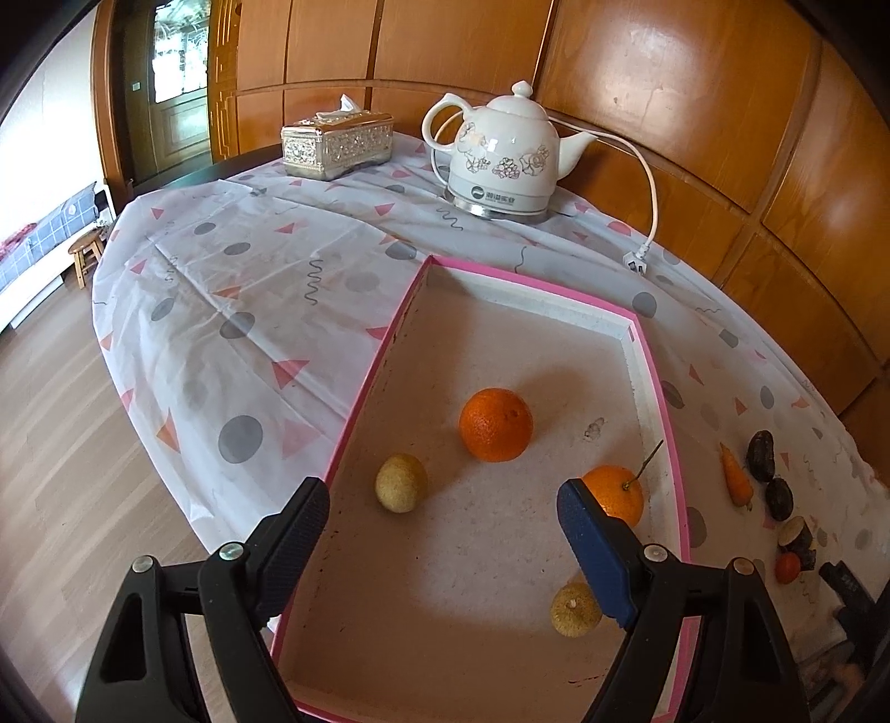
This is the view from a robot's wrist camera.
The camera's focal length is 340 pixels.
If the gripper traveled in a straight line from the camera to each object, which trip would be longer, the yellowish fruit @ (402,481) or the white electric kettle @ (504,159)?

the white electric kettle

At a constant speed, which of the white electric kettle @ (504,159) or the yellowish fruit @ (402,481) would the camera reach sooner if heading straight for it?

the yellowish fruit

